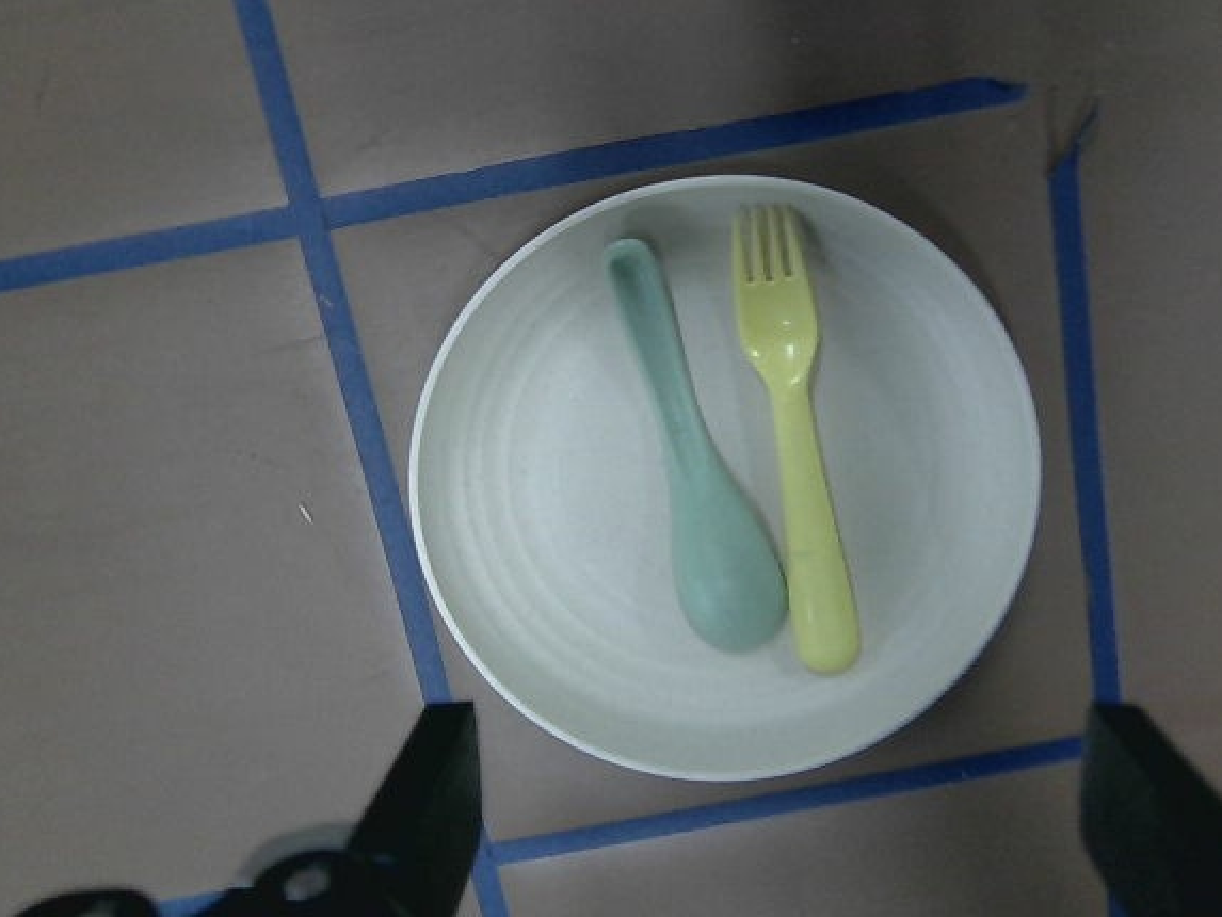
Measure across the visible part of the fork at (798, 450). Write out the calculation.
Real size ≈ 16.4 cm
Opposite edges: (758, 206), (835, 673)
Size in the image = √((835 − 758)² + (673 − 206)²) = 473 px
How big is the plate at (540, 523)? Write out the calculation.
Real size ≈ 20.6 cm
Opposite edges: (410, 477), (1039, 477)
Size in the image = 1039 − 410 = 629 px
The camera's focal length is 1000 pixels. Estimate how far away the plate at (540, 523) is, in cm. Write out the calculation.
Depth = focal length × real size / size in the image = 1000 × 20.6 / 629 = 32.8 cm
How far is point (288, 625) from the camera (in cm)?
35.6
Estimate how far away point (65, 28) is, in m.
0.301
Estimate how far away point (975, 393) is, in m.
0.343
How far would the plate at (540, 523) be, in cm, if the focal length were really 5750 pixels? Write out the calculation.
Depth = focal length × real size / size in the image = 5750 × 20.6 / 629 = 188.3 cm
